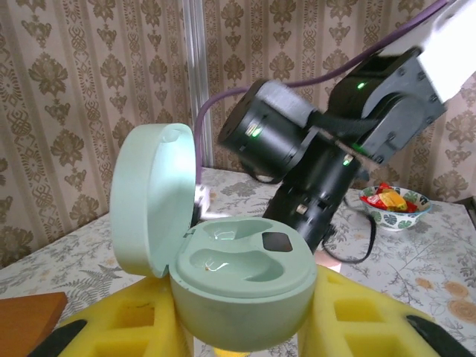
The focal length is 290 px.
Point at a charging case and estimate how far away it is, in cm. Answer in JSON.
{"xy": [224, 291], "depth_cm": 6.2}
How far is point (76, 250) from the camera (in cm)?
51.3
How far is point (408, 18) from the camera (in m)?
0.61
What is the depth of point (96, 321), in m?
0.06
